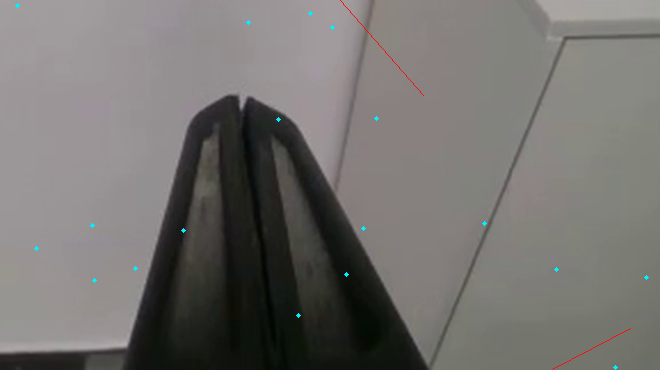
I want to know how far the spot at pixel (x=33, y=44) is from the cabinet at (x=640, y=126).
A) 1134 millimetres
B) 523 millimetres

B

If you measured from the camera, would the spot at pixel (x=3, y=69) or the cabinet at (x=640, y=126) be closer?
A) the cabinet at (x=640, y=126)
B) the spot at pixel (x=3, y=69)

A

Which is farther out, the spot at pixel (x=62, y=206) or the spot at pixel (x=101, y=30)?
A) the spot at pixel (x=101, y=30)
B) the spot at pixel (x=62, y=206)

B

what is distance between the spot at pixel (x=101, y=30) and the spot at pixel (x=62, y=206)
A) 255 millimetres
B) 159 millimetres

A

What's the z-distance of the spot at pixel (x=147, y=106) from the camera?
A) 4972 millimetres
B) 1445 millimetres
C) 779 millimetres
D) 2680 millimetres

C

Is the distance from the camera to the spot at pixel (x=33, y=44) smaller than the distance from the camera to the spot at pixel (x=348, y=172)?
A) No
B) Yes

B

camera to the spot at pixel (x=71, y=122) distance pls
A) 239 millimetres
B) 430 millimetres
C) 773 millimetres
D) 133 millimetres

C

